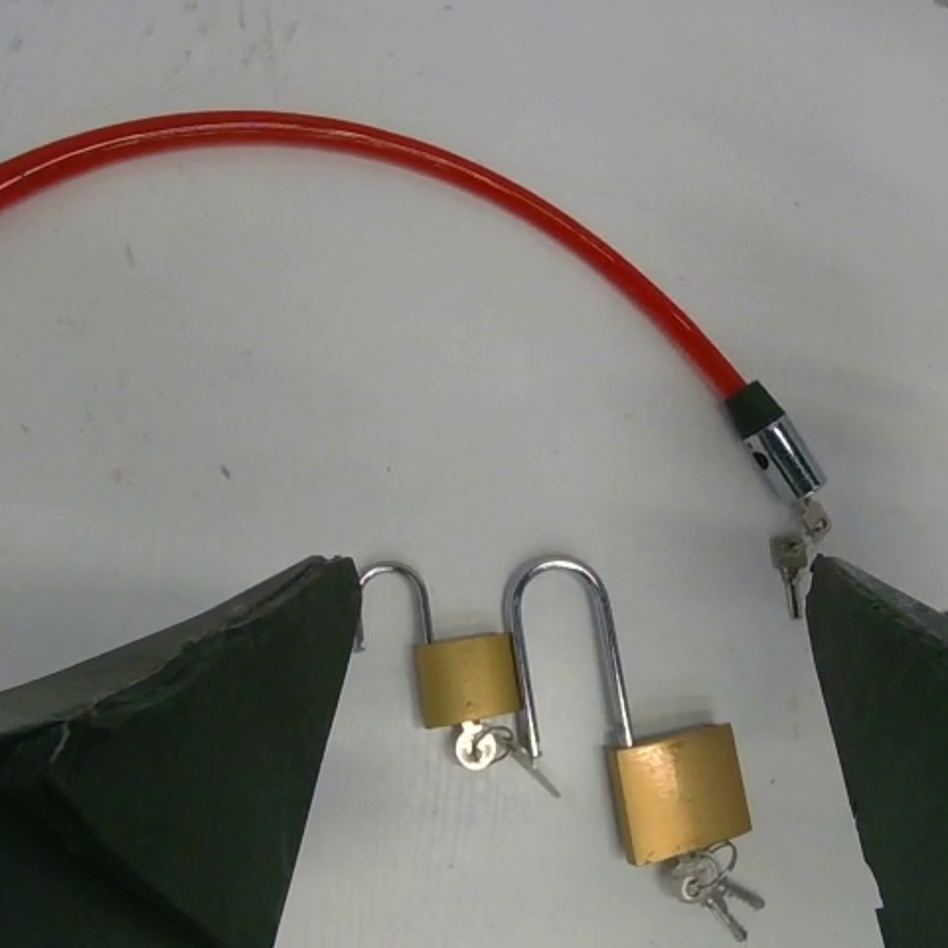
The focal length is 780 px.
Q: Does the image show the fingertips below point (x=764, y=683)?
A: No.
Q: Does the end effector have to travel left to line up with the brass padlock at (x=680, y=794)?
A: no
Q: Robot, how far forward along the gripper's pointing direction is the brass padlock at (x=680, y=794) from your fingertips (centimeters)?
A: About 2.1 cm.
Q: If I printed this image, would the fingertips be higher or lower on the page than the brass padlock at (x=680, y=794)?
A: Higher.
